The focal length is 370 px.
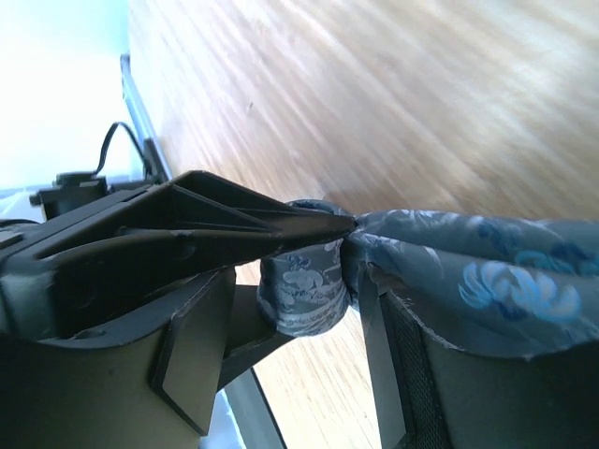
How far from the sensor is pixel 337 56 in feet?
0.519

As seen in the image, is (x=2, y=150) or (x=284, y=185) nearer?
(x=284, y=185)

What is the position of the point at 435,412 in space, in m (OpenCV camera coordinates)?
(0.025, 0.035, 0.067)

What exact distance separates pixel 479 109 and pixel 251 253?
8.7cm

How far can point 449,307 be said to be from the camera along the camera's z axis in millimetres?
110

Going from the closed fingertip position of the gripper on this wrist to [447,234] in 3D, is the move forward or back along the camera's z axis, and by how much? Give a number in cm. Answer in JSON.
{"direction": "back", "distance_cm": 3.3}

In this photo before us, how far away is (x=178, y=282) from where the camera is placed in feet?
0.382

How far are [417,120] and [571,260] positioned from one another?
0.065 meters

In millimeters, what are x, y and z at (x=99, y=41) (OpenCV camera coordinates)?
(-328, -297, 591)

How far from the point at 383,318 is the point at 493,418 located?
5.6 cm

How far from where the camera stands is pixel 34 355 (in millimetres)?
42

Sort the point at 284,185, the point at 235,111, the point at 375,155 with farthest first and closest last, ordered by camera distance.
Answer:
1. the point at 235,111
2. the point at 284,185
3. the point at 375,155

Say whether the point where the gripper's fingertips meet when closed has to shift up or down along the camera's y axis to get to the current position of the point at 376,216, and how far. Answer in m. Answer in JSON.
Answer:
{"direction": "up", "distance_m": 0.021}

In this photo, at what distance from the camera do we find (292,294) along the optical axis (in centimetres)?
14.5

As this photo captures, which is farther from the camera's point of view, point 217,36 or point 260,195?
point 217,36

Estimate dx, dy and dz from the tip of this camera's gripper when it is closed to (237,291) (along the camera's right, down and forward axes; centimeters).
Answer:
(-2.9, 1.5, 3.1)

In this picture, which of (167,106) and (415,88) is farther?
(167,106)

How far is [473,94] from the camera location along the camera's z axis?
10.9cm

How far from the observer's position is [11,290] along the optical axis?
83mm

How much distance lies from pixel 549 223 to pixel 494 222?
0.55 inches

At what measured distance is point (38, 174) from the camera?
0.714m

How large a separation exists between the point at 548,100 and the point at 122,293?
0.405ft

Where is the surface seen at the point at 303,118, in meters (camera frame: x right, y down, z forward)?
(0.001, -0.055, 0.189)

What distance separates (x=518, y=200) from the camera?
0.104 metres

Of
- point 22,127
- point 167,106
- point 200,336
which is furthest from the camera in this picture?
point 22,127

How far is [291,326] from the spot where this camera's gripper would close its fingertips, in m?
0.024

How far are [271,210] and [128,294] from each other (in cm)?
7.5
